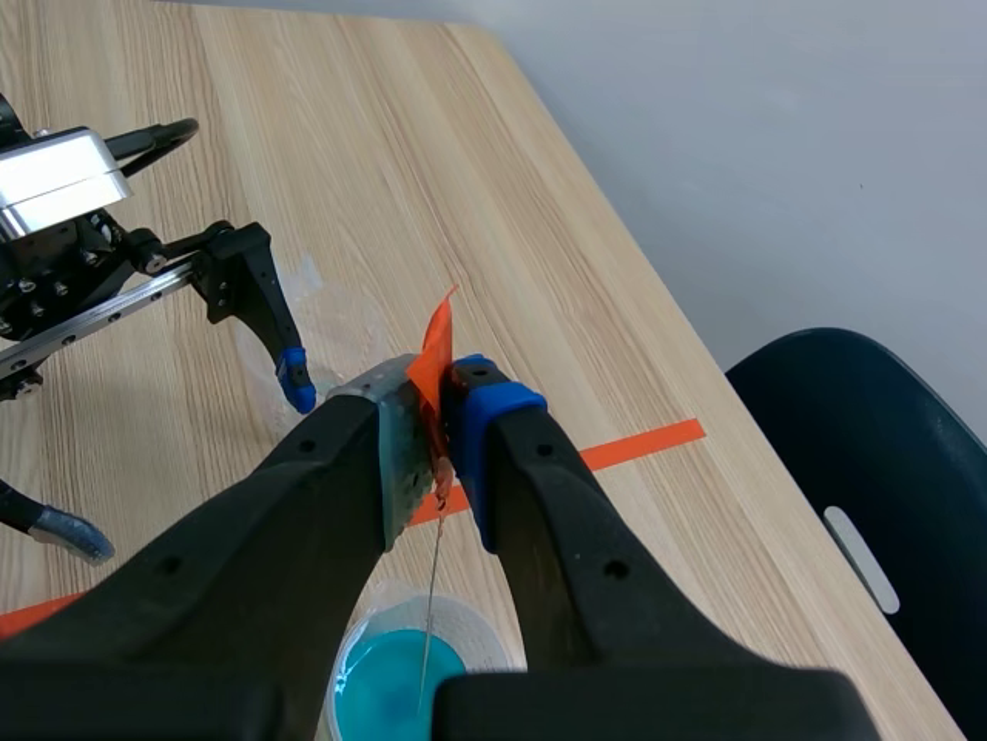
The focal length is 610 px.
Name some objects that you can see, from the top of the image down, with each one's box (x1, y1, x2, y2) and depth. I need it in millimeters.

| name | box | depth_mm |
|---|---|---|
| clear plastic bag | [234, 255, 392, 440] | 508 |
| dark green chair | [726, 329, 987, 739] | 577 |
| orange tape strip | [0, 420, 705, 639] | 513 |

